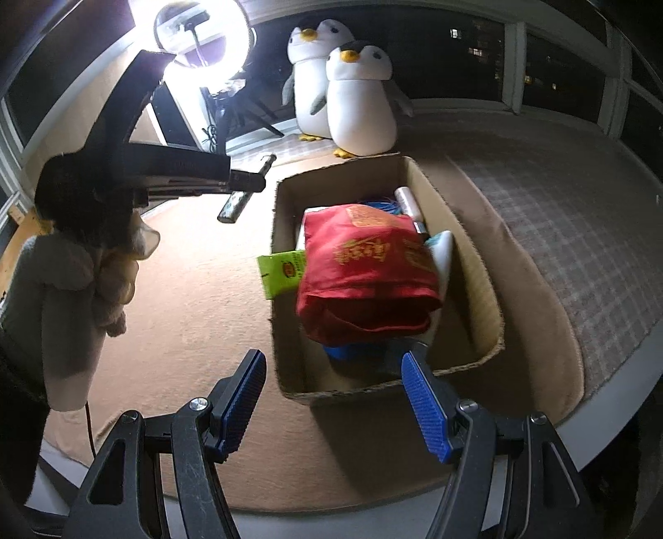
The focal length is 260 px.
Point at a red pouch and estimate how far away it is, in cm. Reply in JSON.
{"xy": [368, 273], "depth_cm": 15.7}
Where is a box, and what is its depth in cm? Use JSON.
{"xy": [286, 373], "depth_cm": 18.2}
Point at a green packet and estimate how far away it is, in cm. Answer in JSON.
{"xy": [284, 270], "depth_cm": 21.3}
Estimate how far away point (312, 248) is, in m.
0.19
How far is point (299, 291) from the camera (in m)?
0.17
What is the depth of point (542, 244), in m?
0.25
